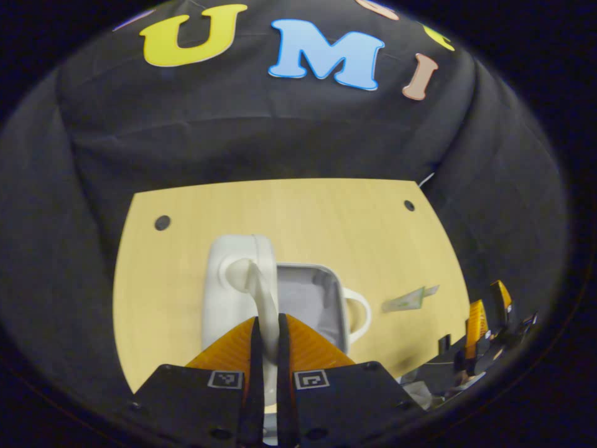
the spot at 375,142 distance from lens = 30.7 inches
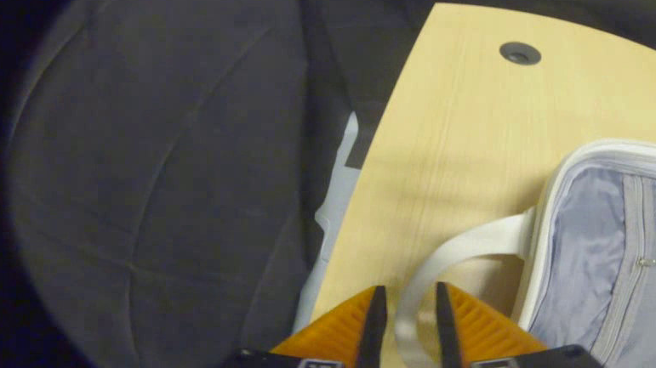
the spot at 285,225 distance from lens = 34.5 inches
